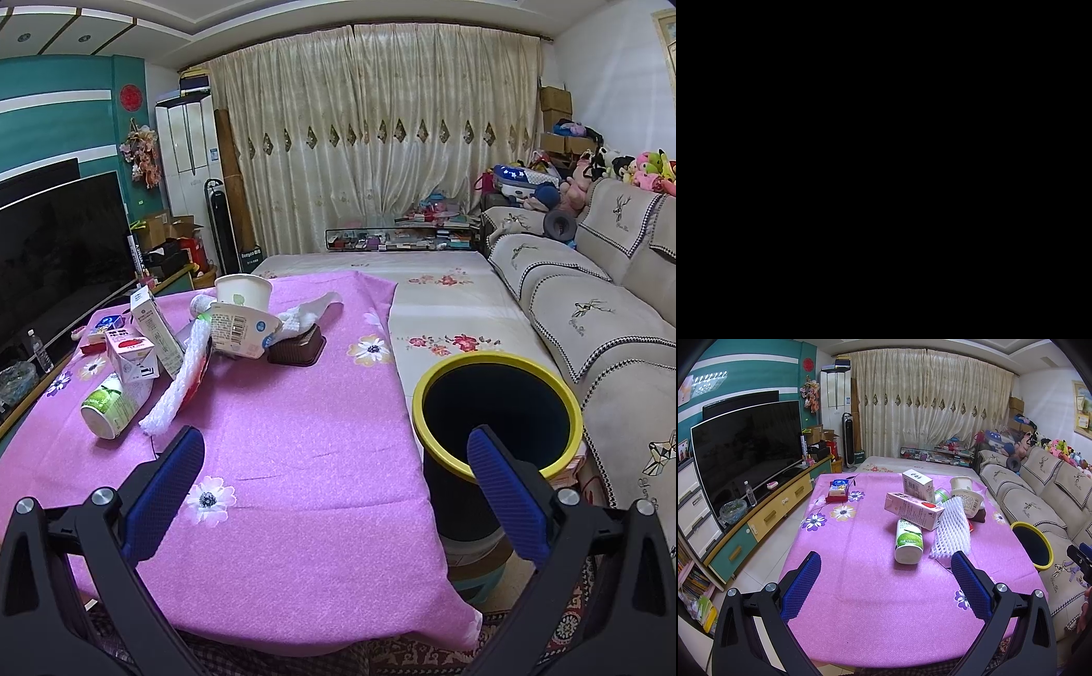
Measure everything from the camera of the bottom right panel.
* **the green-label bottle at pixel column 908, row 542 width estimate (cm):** 4.9
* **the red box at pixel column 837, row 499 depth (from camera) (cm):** 46.6
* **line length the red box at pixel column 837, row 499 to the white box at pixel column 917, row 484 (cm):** 25.2
